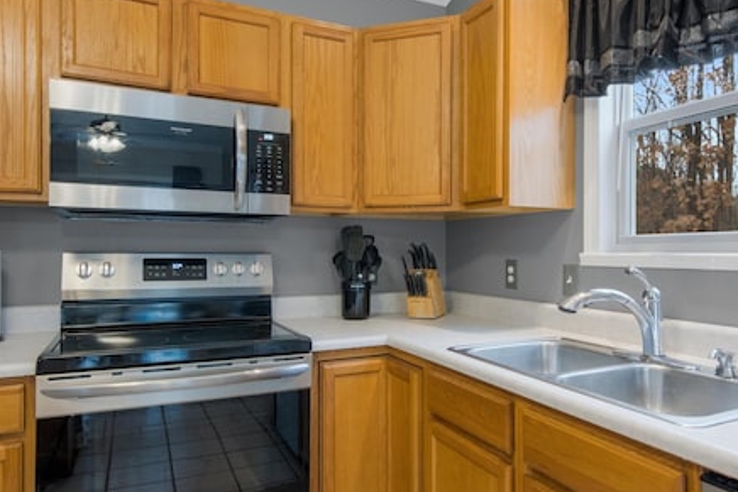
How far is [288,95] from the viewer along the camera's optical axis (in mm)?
2221

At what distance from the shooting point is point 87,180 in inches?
74.6

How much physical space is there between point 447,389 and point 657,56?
1.23m

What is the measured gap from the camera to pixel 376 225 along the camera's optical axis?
2698mm

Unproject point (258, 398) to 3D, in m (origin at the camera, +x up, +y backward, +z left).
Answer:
(-0.51, -1.81, 0.36)

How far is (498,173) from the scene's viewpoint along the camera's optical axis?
6.32 ft

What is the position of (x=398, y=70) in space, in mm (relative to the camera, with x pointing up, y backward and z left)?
(747, -2260, -130)

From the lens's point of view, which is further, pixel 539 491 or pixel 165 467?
pixel 165 467

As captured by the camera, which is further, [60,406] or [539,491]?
[60,406]

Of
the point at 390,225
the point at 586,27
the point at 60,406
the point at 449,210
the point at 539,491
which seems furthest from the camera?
the point at 390,225

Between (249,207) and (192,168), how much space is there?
0.82 feet

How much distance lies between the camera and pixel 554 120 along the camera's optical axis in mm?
1992

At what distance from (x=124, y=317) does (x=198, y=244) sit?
1.37 ft

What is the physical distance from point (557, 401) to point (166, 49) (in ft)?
5.94

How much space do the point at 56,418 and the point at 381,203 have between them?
4.45 feet

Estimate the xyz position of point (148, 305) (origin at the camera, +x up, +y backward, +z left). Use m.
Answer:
(-0.24, -2.20, 0.88)

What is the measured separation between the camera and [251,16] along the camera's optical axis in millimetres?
2147

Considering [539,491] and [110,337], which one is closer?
[539,491]

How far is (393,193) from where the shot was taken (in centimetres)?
227

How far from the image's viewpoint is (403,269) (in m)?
2.75

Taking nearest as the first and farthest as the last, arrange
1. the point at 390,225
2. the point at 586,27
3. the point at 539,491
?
the point at 539,491 < the point at 586,27 < the point at 390,225

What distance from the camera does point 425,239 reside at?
9.23ft

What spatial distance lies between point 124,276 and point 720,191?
2178 mm
